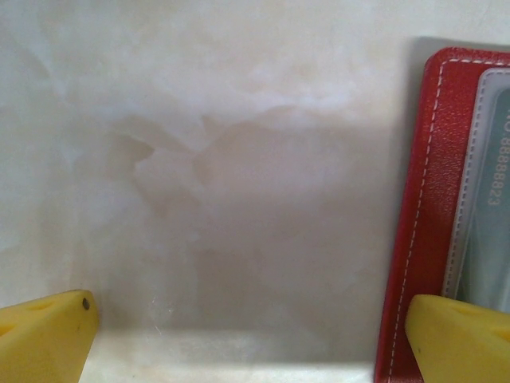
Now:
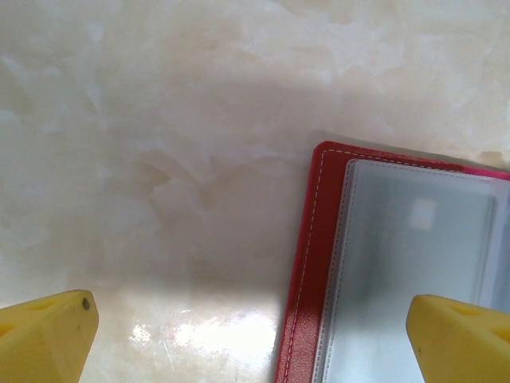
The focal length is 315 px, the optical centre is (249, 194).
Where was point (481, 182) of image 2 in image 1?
out of view
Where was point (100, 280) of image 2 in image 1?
[86, 285]
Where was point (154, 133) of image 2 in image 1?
[125, 93]
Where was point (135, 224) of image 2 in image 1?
[118, 213]
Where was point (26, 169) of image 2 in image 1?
out of view
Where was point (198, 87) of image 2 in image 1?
[175, 22]
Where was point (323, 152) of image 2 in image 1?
moved
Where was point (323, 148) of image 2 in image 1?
moved
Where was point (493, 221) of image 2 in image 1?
out of view
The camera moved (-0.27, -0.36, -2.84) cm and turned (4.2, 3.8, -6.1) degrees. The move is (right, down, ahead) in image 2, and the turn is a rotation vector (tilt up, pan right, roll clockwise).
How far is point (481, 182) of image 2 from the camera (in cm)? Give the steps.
Match in image 1: out of view, so can't triangulate
Depth by eye ≈ 12.3 cm
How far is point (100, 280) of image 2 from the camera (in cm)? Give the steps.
Match in image 1: (86, 285)
Lens distortion: small
Without the rotation = (86, 285) rotated by (-4.2, -3.8, 6.1) degrees = (44, 294)
Shift in x = 44 - 100 = -56 px
Pixels from centre = 44 - 249 = -205 px
Depth = (focal length · move right - pixels from centre · move ahead) / shift = (315 · (-0.27) - (-205) · (-2.84)) / (-56) = (-85.05 - 582.2) / (-56) = -667.25 / (-56) = 11.9 cm
